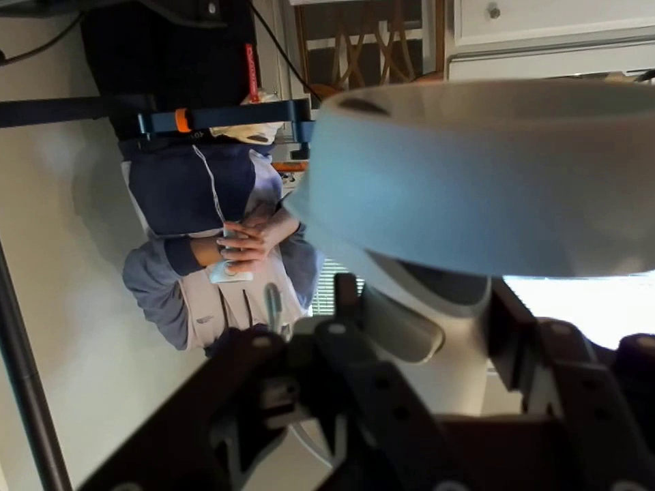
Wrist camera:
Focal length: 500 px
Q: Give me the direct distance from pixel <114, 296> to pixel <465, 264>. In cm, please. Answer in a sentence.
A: Pixel <114, 296> and pixel <465, 264> sit about 155 centimeters from each other.
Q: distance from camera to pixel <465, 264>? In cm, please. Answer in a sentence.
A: The depth of pixel <465, 264> is 10 centimeters.
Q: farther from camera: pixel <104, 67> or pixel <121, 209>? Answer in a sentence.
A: Out of pixel <104, 67> and pixel <121, 209>, the one further from the camera is pixel <121, 209>.
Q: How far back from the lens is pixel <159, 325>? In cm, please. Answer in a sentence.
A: From the lens, pixel <159, 325> is about 117 centimeters away.
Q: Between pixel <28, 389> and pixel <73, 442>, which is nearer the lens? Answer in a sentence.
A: Between pixel <73, 442> and pixel <28, 389>, the lens is nearest to pixel <28, 389>.
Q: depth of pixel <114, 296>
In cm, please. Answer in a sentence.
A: From the viewpoint of this photo, pixel <114, 296> is 149 centimeters away.
